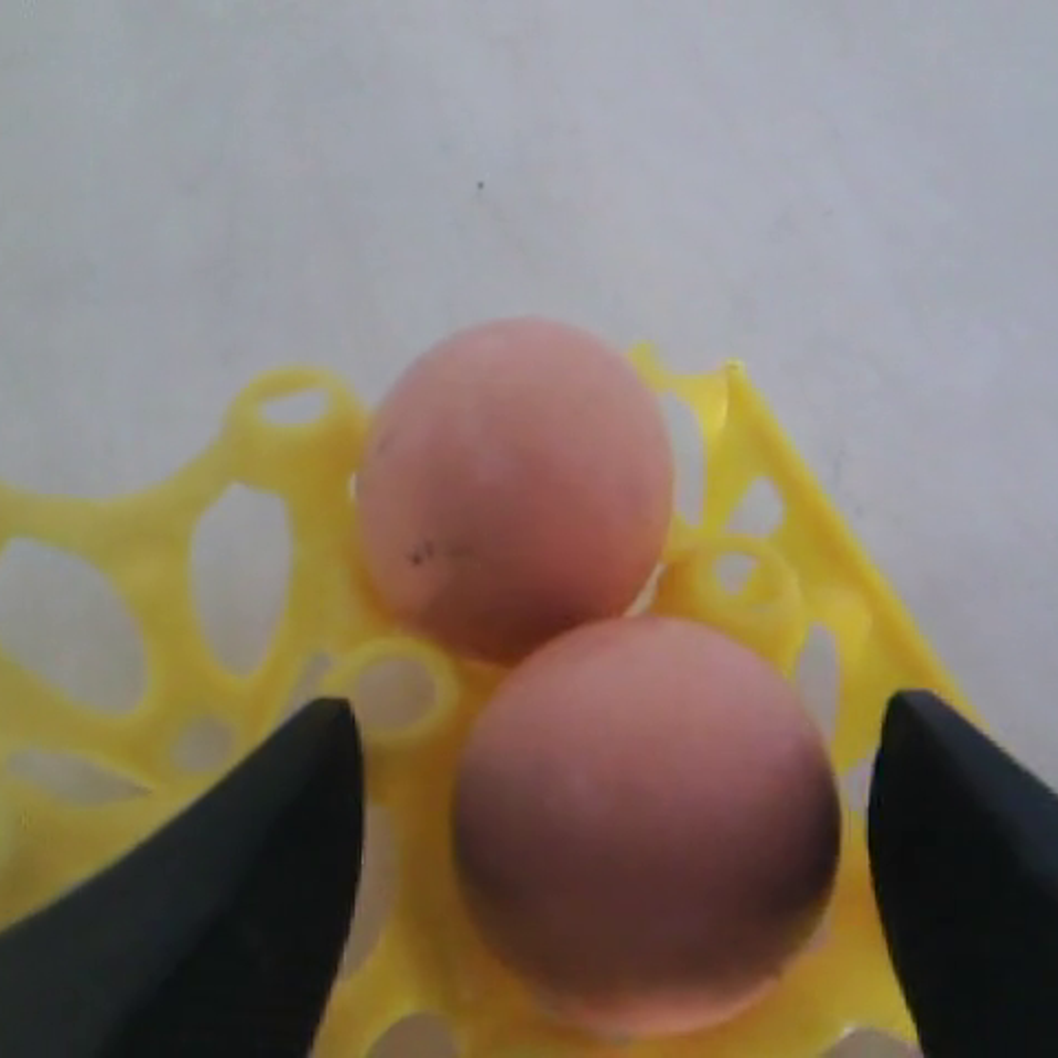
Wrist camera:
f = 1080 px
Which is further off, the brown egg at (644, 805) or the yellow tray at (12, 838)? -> yellow tray
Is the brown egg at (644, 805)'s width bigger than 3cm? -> Yep.
